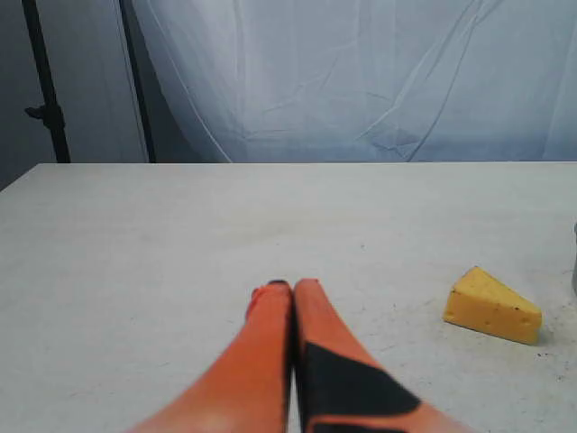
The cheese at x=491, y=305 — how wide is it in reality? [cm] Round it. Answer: 4 centimeters
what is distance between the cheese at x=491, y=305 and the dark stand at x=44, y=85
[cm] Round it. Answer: 70 centimeters
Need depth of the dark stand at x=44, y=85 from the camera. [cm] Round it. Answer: 71 centimeters
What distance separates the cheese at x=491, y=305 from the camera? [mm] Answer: 356 millimeters
